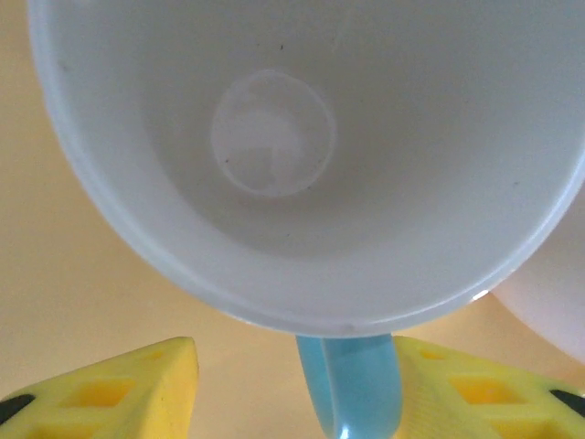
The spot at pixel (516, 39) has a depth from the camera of 6.8 cm.
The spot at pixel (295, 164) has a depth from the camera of 14.5 cm.
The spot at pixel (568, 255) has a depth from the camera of 17.3 cm.
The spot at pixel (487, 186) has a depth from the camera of 6.6 cm.
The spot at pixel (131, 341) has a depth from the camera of 14.7 cm.
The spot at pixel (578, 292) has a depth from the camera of 17.4 cm.
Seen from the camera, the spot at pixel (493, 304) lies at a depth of 17.1 cm.
